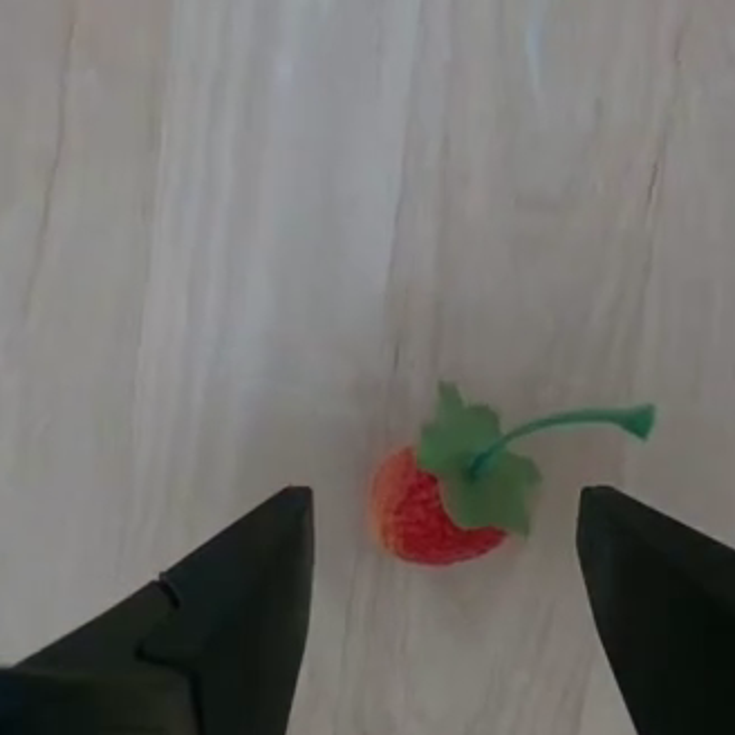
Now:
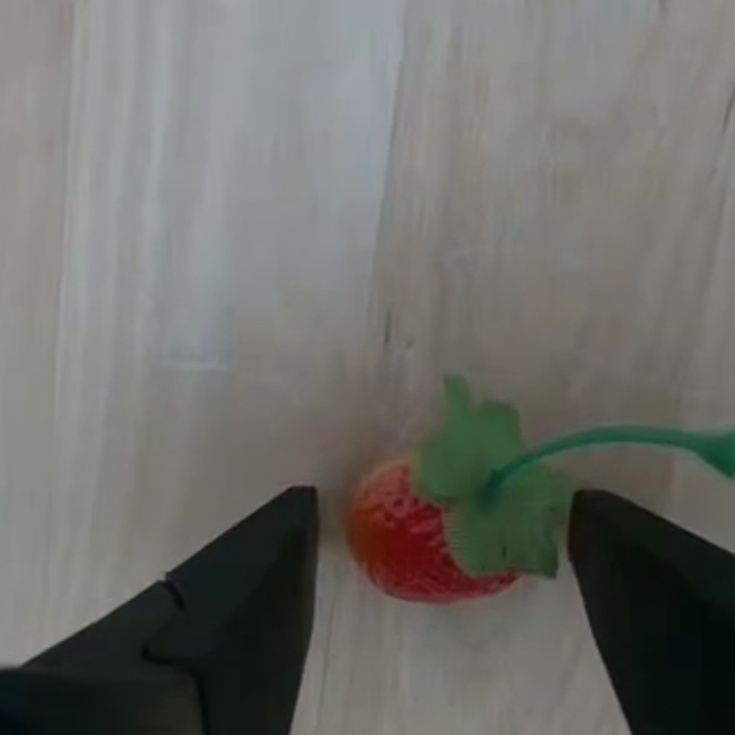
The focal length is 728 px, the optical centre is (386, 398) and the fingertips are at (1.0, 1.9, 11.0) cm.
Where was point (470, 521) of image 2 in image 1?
[460, 487]
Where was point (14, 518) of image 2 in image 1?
[96, 510]
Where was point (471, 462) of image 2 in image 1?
[461, 447]
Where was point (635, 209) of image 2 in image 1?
[583, 260]
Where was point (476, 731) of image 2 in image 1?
[472, 682]
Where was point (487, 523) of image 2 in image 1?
[473, 489]
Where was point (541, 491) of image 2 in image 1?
[517, 468]
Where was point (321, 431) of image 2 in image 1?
[344, 432]
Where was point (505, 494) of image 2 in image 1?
[487, 471]
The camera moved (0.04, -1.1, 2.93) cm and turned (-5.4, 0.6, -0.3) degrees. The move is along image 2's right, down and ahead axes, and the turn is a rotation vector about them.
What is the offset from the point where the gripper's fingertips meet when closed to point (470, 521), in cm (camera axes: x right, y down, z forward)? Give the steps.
Match in image 1: (460, 487)
Lens distortion: small
With the camera's turn undone = (460, 487) rotated by (5.4, -0.6, 0.3) degrees = (452, 418)
Shift in y = 418 - 521 = -103 px
Pixels from centre = 418 - 398 = 20 px
Depth = (focal length * move down - pixels from centre * move ahead) / shift = (728 * (-1.1) - 20 * 2.93) / (-103) = (-800.8 - 58.6) / (-103) = -859.4 / (-103) = 8.3 cm
Right of the camera = (x - centre x) * depth / focal length = (470 - 386) * 8.3 / 728 = 1.0 cm
Down from the camera = (y - centre y) * depth / focal length = (521 - 398) * 8.3 / 728 = 1.4 cm
Offset = (right, down, depth) - fingertips = (1.0, 1.4, 8.3) - (1.0, 1.9, 11.0) = (0.0, -0.5, -2.7) cm
If I closed now, would that point be between the fingertips? maybe
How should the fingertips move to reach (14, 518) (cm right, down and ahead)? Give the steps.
Match in image 1: (96, 510)
Lens distortion: small
With the camera's turn undone = (96, 510) rotated by (5.4, -0.6, 0.3) degrees = (90, 439)
Shift in y = 439 - 518 = -79 px
Pixels from centre = 439 - 398 = 41 px
Depth = (focal length * move down - pixels from centre * move ahead) / shift = (728 * (-1.1) - 41 * 2.93) / (-79) = (-800.8 - 120.13) / (-79) = -920.93 / (-79) = 11.7 cm
Right of the camera = (x - centre x) * depth / focal length = (14 - 386) * 11.7 / 728 = -6.0 cm
Down from the camera = (y - centre y) * depth / focal length = (518 - 398) * 11.7 / 728 = 1.9 cm
Offset = (right, down, depth) - fingertips = (-6.0, 1.9, 11.7) - (1.0, 1.9, 11.0) = (-7.0, 0.0, 0.7) cm
If I closed now, would that point be between the fingertips? no
